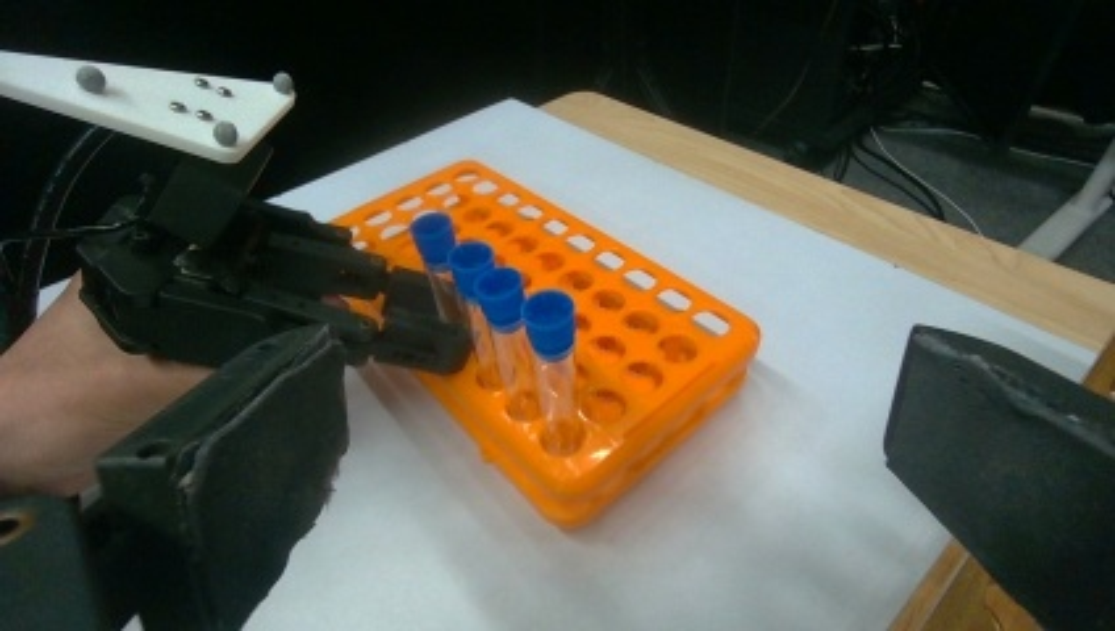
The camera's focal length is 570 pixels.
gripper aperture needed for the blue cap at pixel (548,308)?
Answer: about 1.4 cm
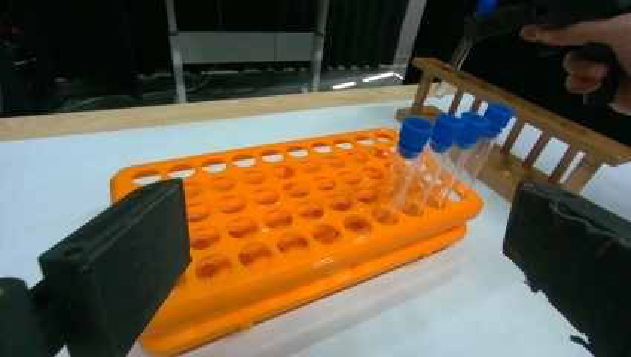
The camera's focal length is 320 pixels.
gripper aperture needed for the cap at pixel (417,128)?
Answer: about 1.4 cm
